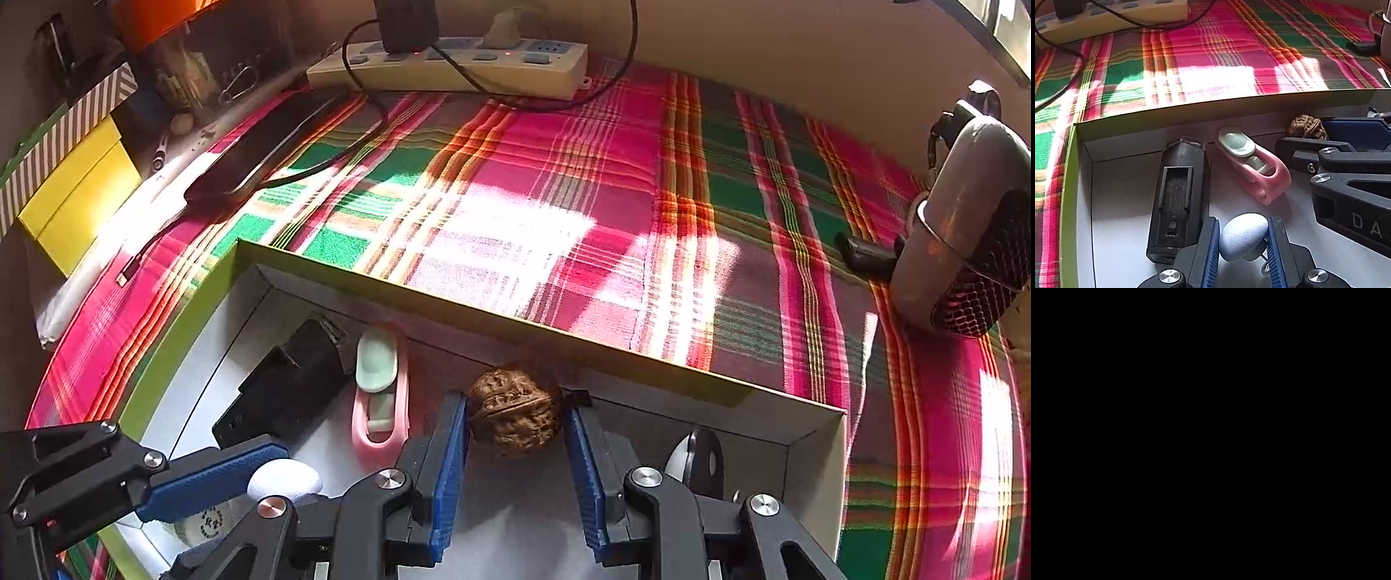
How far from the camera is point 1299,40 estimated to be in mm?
296

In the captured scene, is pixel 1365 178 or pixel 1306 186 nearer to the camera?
pixel 1365 178

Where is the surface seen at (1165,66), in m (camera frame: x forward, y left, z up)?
(0.235, 0.044, 0.071)

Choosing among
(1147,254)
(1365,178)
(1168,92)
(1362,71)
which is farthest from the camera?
(1362,71)

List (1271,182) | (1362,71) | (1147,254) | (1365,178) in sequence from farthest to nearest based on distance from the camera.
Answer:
(1362,71) > (1271,182) > (1147,254) > (1365,178)

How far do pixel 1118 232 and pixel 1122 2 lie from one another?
29.8 centimetres

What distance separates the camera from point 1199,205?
0.12 meters

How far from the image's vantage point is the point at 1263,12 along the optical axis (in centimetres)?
35.4

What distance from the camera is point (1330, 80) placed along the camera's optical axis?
0.781ft

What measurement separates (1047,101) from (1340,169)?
0.23 metres

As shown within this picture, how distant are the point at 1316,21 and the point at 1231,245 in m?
0.36

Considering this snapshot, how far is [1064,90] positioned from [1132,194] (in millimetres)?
139

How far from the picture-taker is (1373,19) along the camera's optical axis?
406mm

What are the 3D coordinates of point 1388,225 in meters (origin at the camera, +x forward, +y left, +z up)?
(0.059, -0.048, -0.022)

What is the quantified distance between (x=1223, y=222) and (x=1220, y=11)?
30.7 centimetres

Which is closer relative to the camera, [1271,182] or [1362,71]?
[1271,182]

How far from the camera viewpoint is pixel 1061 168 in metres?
0.16

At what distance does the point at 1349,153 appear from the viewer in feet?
0.33

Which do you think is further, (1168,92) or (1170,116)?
(1168,92)

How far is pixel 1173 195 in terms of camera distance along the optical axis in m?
0.12

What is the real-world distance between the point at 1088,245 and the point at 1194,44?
0.726 feet

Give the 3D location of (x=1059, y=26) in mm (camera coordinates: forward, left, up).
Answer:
(269, 193, 145)

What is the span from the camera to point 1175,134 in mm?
161
